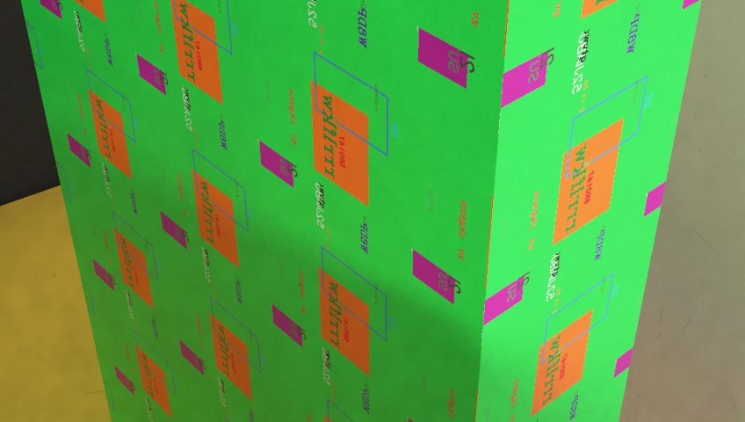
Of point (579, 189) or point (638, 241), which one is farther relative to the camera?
point (638, 241)

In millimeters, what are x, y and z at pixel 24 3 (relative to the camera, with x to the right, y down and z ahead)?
(-102, -61, 340)

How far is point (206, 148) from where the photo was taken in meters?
0.289

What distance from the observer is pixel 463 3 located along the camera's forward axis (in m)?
0.192

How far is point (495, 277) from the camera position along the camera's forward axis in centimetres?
22.3

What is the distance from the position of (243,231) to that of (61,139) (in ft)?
0.332

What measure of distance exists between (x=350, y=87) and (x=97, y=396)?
0.305 metres

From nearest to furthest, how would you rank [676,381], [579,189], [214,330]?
[579,189]
[214,330]
[676,381]

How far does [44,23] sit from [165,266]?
0.258 ft

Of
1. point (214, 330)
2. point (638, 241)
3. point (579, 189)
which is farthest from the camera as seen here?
point (214, 330)

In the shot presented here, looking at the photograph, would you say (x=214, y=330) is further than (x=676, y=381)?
No

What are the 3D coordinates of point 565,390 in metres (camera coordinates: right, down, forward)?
(0.045, 0.042, 0.271)

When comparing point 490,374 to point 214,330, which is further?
point 214,330

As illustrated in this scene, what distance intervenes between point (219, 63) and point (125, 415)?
0.215 m

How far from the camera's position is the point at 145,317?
0.376 metres

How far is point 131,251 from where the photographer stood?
0.360 metres

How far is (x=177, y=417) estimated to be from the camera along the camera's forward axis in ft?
1.293

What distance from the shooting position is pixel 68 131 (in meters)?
0.357

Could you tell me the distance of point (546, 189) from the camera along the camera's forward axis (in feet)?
0.722

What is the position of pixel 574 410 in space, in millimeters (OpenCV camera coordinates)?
(49, 48, 280)

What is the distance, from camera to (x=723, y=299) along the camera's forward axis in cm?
55.8

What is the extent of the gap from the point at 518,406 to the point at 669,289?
0.354 meters

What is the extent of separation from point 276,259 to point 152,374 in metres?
0.129
